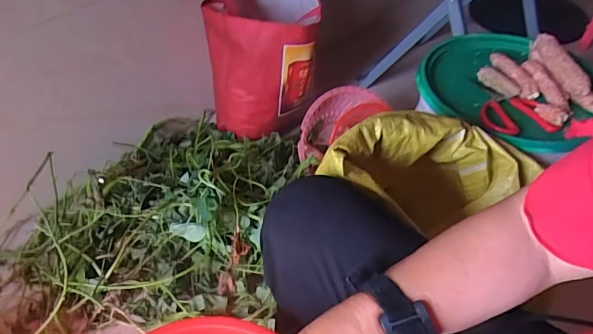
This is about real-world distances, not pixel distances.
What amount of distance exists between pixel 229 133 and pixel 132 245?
1.333 ft

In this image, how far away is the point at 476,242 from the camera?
1.146 ft

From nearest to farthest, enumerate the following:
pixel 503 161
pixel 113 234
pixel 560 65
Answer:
1. pixel 503 161
2. pixel 560 65
3. pixel 113 234

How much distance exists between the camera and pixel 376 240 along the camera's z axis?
41.7 centimetres

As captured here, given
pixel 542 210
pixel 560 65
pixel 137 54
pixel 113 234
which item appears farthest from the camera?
pixel 137 54

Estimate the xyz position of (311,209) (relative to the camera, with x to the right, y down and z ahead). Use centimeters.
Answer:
(1.4, 4.3, 43.9)

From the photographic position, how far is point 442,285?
0.34 meters

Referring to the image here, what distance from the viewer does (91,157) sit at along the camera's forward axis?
106.0cm

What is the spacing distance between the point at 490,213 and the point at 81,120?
3.036ft

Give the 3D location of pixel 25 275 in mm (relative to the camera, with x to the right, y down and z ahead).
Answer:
(-557, 224, 851)

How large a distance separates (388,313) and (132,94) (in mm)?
905

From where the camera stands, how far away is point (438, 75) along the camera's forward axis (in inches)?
31.02

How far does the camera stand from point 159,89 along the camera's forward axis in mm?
1114

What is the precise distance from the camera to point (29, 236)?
2.990ft

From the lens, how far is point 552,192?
33.3cm

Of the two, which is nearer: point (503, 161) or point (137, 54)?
point (503, 161)

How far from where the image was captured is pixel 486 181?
0.63 m

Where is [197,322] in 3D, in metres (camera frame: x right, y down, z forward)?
(-0.103, 0.160, 0.434)

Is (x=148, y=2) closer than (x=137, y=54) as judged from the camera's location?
Yes

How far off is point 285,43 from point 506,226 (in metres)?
0.74

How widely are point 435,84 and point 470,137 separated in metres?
0.19

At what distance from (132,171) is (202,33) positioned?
1.240 feet

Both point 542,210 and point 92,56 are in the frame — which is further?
point 92,56
